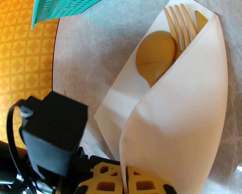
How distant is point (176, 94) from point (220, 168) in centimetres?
7.4

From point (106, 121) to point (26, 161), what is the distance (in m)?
0.130

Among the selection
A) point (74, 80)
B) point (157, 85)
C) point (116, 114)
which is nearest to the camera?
point (157, 85)

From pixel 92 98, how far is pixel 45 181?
0.142 metres

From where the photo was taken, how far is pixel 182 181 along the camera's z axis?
7.8cm

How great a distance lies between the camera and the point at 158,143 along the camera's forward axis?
85 mm

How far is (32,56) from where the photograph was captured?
1.298 feet

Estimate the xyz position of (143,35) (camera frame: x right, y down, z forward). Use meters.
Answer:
(0.021, -0.067, 0.109)

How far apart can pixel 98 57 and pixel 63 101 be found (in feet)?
0.386

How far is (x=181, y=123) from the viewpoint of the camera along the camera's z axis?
0.079 metres

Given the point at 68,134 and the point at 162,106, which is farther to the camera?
the point at 162,106

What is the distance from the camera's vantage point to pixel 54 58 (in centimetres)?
41.2

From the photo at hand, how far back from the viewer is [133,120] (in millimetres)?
89

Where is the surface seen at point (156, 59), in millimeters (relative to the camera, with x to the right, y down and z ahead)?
(25, -33, 87)

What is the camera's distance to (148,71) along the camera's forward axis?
0.095 metres

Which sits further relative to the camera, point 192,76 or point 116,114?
point 116,114

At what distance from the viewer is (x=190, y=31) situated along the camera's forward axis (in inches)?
2.83
